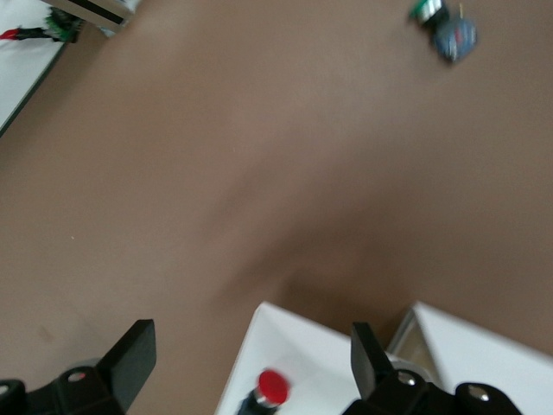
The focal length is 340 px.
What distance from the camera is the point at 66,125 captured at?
515 mm

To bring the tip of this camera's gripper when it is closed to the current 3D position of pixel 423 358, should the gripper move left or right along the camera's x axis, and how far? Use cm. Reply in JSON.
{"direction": "right", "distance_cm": 17.2}

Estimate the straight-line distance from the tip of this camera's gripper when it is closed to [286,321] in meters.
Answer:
0.216

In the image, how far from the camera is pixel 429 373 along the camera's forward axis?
1.094 ft

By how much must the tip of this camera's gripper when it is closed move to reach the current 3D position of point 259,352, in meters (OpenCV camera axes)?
(-0.011, 0.104, 0.216)

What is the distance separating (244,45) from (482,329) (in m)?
0.509

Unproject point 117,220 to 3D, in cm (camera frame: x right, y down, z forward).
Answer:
(-25.8, 1.9, 53.5)

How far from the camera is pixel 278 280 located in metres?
0.506

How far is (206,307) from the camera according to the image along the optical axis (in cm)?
54.1

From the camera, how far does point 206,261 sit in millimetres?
522

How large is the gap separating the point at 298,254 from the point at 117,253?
0.984ft

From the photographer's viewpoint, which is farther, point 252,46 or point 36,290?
point 36,290

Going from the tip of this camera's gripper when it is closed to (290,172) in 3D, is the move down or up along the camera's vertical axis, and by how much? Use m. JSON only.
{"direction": "up", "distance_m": 0.110}

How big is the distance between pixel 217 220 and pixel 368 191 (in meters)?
0.223

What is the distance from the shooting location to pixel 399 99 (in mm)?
419

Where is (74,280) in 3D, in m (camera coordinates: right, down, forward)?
(-0.356, 0.125, 0.579)

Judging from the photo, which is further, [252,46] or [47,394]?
[252,46]

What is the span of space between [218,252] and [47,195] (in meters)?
0.307

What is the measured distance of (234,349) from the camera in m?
0.548

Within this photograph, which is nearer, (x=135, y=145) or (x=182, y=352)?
(x=135, y=145)

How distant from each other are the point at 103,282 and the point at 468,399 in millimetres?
596

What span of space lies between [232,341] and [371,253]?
267mm

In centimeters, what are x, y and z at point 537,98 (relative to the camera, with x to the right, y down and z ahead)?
(30.6, -13.1, 39.1)

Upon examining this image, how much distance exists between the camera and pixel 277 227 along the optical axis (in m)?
0.487

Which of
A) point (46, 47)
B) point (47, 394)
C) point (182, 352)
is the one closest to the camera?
point (47, 394)

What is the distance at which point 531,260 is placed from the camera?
0.433 m

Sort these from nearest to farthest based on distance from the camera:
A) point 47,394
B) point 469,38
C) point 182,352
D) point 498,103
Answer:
point 47,394 → point 469,38 → point 498,103 → point 182,352
